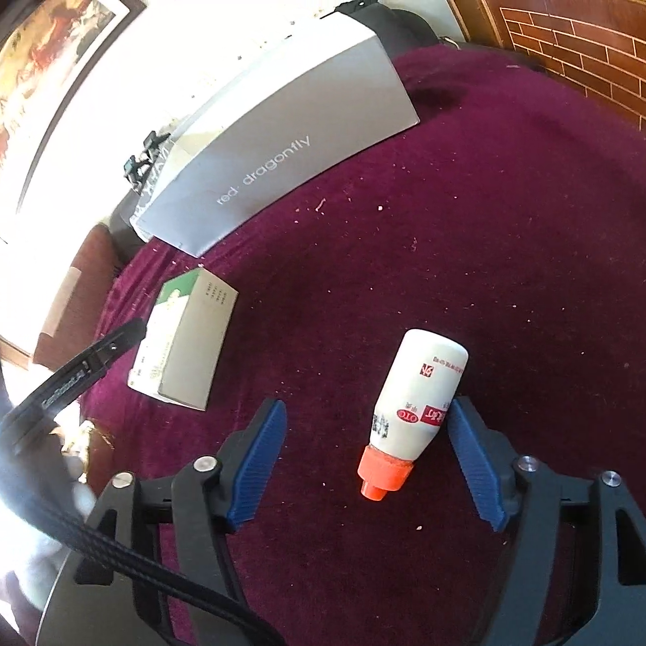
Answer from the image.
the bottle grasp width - 25 millimeters
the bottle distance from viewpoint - 100 millimeters
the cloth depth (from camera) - 109 millimeters
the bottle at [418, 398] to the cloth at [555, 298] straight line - 71 millimeters
